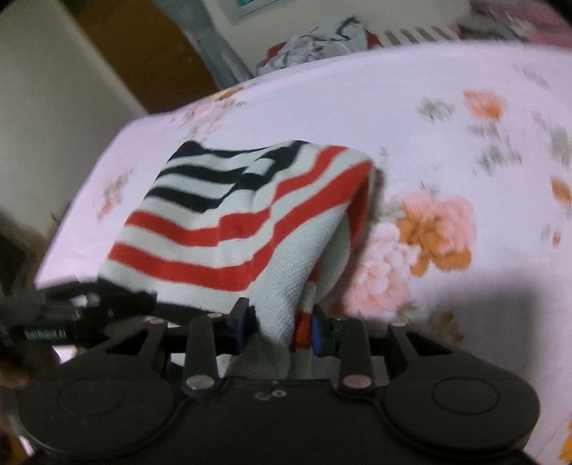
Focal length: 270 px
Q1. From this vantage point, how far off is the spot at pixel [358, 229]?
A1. around 16.2 cm

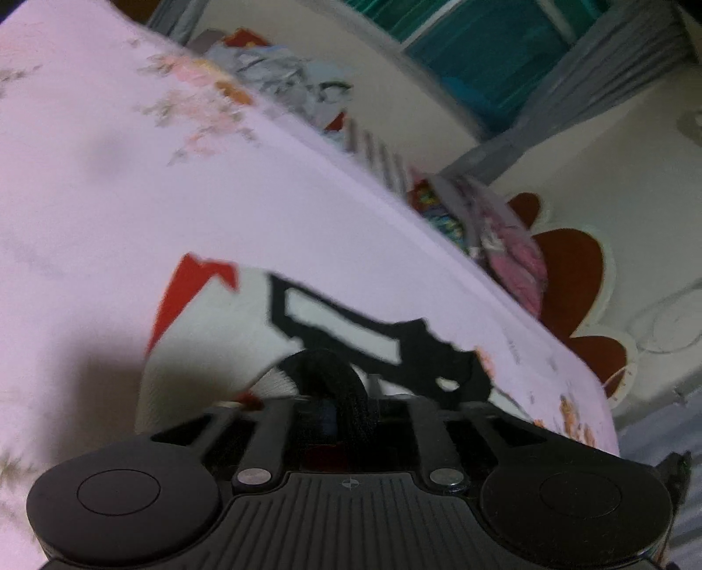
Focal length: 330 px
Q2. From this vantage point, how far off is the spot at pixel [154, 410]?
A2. around 11.3 cm

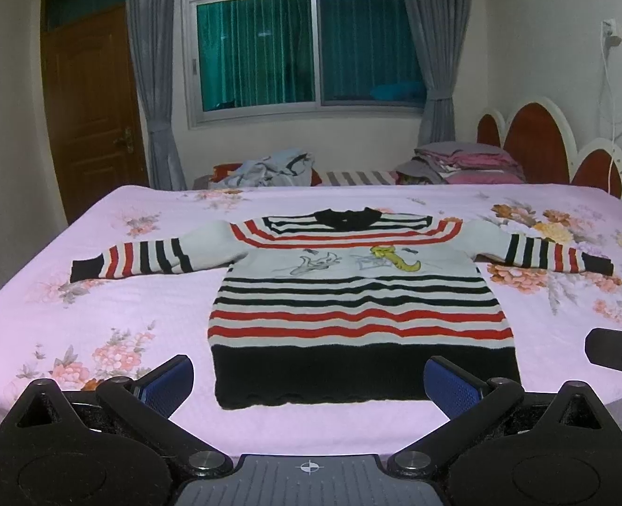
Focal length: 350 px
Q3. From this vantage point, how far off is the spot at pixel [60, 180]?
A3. around 224.9 cm

